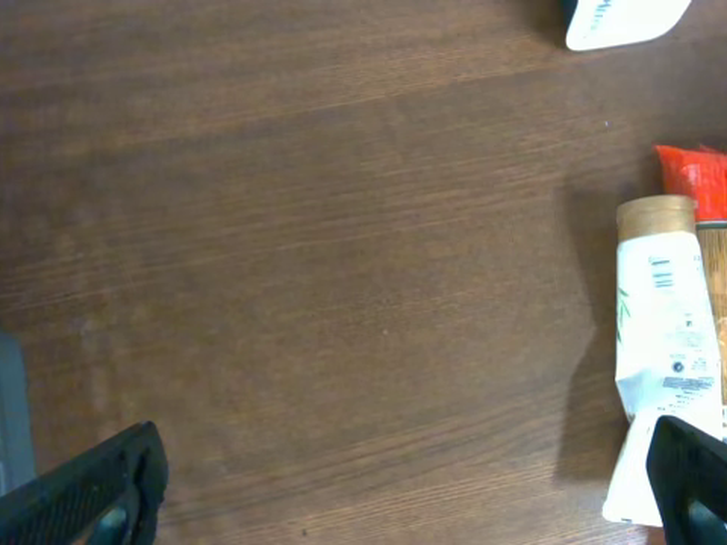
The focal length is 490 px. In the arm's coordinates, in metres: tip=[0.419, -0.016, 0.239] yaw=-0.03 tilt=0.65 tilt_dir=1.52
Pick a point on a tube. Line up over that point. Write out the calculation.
Tube: pixel (664, 341)
Going straight down, the gripper lands at: (403, 390)
Offset right in the image: about 0.167 m
Offset up in the image: about 0.032 m
Image right, in the arm's axes = (cos(yaw), sin(yaw)) = (cos(-0.03), sin(-0.03)) = (1.000, -0.030)
Image up, in the arm's axes = (-sin(yaw), cos(yaw)) = (0.030, 1.000)
Move = offset right * image right + offset up * image up = 0.167 * (1.000, -0.030) + 0.032 * (0.030, 1.000) = (0.168, 0.027) m
New position = tip + move = (0.419, -0.016) + (0.168, 0.027) = (0.587, 0.011) m
Distance to move = sqrt(0.168^2 + 0.027^2) = 0.170 m
Lined up already (within 0.02 m)? 0.170 >= 0.02, so no
